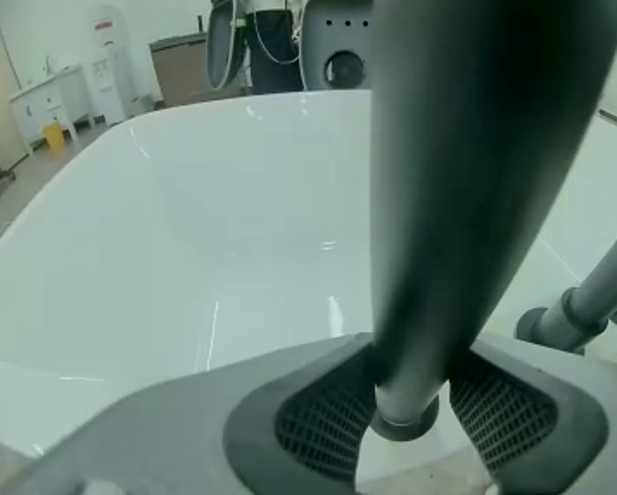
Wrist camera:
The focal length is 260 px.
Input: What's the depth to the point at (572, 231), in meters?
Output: 0.519m
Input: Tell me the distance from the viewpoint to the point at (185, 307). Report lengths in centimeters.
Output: 67.2cm
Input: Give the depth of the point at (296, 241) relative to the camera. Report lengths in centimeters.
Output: 80.8cm
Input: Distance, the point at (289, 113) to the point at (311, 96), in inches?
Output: 2.8in
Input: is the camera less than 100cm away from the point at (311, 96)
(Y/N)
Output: Y
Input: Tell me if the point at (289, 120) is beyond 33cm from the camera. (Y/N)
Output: Y
